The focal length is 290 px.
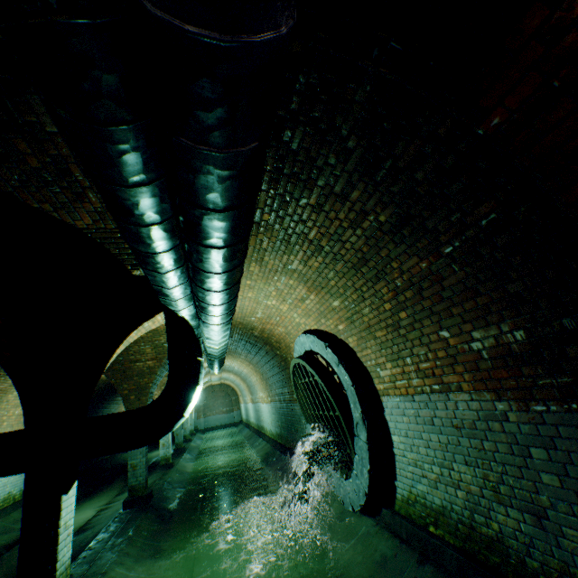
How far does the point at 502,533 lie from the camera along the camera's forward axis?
273 centimetres

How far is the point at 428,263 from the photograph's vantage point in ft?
9.75

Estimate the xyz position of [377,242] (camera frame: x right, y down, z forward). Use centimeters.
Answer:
(101, -53, 332)

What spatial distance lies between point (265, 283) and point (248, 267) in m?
0.62

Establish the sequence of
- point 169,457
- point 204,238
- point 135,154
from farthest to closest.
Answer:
point 169,457 > point 204,238 > point 135,154

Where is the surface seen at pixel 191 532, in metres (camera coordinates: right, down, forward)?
(-2.19, 5.44, 6.46)

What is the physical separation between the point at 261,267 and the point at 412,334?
2652mm

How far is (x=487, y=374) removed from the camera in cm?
271

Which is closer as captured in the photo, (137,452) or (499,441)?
(499,441)

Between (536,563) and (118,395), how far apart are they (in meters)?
22.1

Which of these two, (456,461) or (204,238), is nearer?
(204,238)

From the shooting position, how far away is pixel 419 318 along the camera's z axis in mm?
3398

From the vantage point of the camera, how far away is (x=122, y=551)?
5.32 meters

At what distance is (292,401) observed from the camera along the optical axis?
9.78 m

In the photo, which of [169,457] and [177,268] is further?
[169,457]

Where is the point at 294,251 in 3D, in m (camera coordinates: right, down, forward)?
(0.09, -0.56, 4.31)

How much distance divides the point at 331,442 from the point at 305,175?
542cm

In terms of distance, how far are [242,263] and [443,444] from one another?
309 cm

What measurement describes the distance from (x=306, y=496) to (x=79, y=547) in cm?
519

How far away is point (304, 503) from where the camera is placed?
6676mm

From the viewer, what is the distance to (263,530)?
6215 mm

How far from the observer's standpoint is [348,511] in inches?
212

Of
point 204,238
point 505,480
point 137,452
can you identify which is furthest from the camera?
point 137,452
